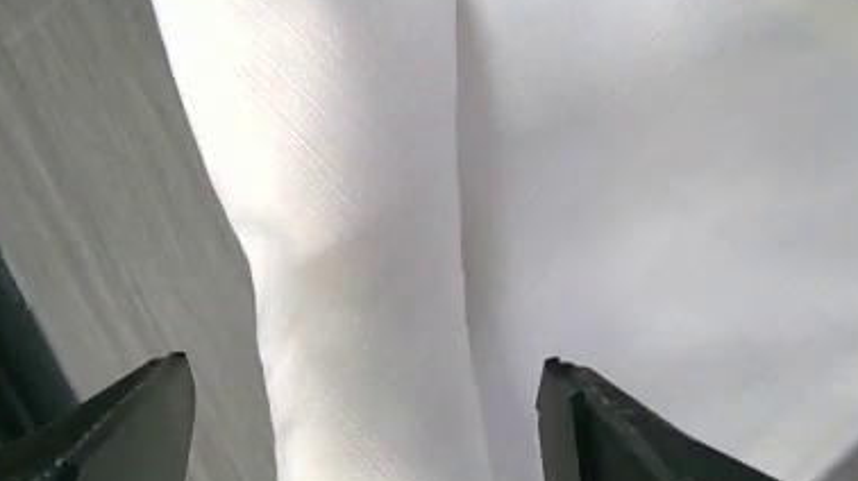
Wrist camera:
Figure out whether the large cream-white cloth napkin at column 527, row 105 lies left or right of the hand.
right
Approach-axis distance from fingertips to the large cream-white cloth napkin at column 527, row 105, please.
0.063m
